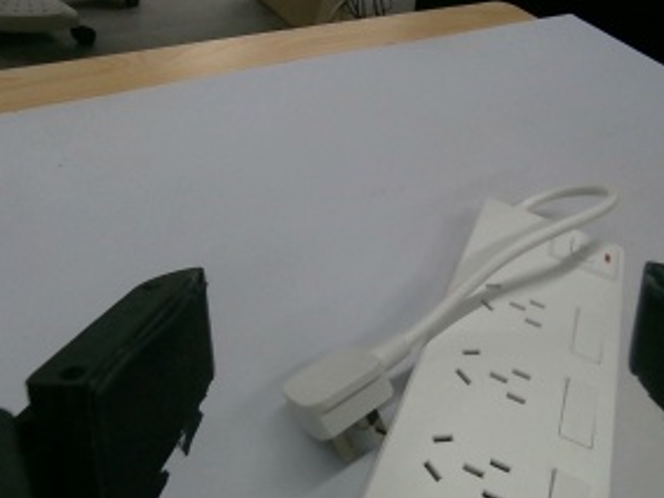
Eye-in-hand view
I want to know how far point (x=217, y=424) is from the camera. In metres, please. Reply in plain English.
Estimated at 0.213 meters.
How far does the camera sit from point (x=543, y=5) in metres? Reply in plain English.
0.999 meters, roughly.
Which one is closer up, the power strip seen at (x=505, y=447) or point (x=80, y=273)? Reply in plain English.
The closer one is the power strip seen at (x=505, y=447).
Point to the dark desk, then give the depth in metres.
I can't see the dark desk here.
